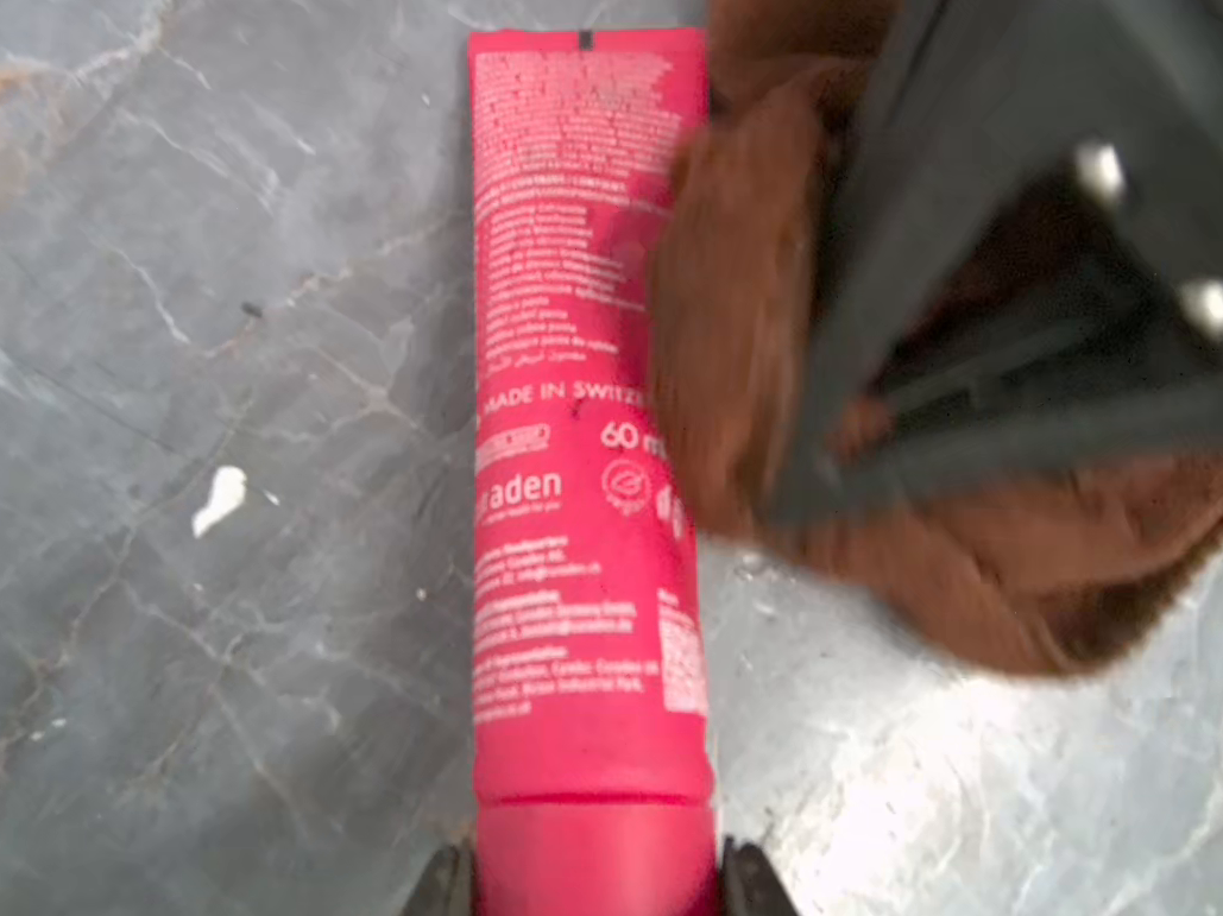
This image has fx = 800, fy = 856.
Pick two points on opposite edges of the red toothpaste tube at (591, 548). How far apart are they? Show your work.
Real span: about 2.8 cm
Opposite edges: (474, 551), (694, 547)
Span in the image = sqrt((694 - 474)^2 + (551 - 547)^2) = 220 px
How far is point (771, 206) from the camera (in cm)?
10.8
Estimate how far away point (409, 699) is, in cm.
12.8
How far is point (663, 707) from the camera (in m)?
0.09
